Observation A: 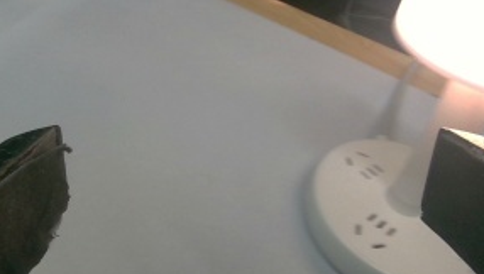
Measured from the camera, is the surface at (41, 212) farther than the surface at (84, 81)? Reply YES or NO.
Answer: NO
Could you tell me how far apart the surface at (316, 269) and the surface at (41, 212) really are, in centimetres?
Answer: approx 19.8 cm
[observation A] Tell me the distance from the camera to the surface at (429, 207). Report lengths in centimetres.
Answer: Its depth is about 9.0 cm.
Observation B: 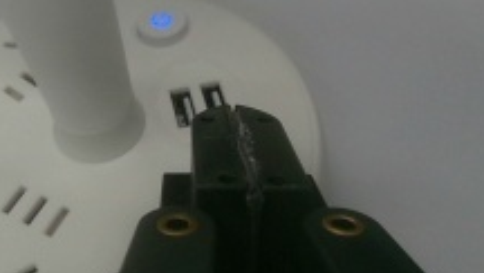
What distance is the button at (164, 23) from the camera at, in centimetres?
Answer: The camera is 14.5 cm from the button at (164, 23).
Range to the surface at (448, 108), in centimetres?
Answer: It's about 17.2 cm away.
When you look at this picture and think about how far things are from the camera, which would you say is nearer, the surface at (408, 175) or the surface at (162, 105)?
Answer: I'd say the surface at (162, 105).
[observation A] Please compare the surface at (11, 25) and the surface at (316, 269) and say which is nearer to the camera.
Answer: The surface at (316, 269).
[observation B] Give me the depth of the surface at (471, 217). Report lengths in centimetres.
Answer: I'd estimate 15.0 cm.
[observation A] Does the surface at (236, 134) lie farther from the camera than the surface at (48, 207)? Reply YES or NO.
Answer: YES
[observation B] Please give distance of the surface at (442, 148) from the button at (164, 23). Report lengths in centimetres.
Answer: Just about 9.6 cm.
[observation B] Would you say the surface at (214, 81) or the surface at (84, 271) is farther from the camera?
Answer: I think the surface at (214, 81).
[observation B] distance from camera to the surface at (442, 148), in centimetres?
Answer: It's roughly 16.3 cm from the lens.
